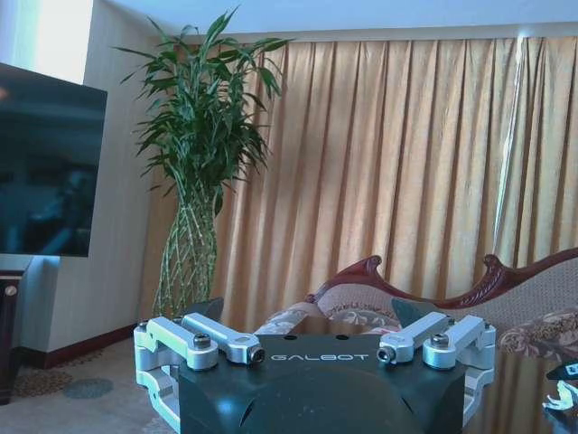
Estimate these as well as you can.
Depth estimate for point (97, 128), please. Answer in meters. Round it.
2.0 meters.
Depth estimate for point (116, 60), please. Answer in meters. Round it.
2.3 meters.
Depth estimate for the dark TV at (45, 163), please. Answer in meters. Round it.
1.8 meters.
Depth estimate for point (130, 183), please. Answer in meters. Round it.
2.6 meters.
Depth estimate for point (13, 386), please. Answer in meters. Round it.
1.9 meters.
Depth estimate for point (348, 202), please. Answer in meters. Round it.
2.5 meters.
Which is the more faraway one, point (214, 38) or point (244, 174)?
Point (244, 174).
